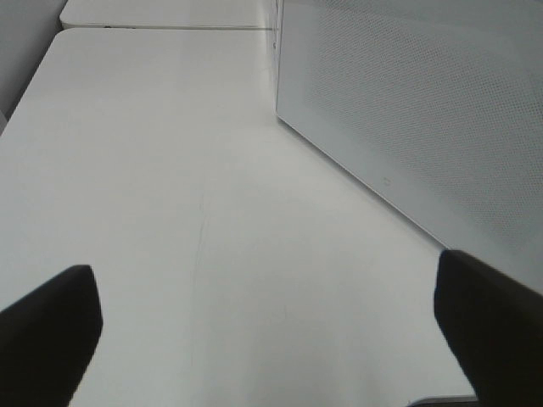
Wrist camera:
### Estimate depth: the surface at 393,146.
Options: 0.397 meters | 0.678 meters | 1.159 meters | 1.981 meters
0.397 meters

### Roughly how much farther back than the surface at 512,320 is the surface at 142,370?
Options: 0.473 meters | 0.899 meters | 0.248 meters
0.248 meters

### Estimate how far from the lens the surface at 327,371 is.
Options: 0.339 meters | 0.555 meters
0.339 meters

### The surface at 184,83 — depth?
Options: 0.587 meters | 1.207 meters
0.587 meters

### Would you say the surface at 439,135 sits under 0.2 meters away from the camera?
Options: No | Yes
No

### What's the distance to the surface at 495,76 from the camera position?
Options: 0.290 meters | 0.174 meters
0.290 meters

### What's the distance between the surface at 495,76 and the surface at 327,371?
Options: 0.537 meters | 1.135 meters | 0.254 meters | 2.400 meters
0.254 meters

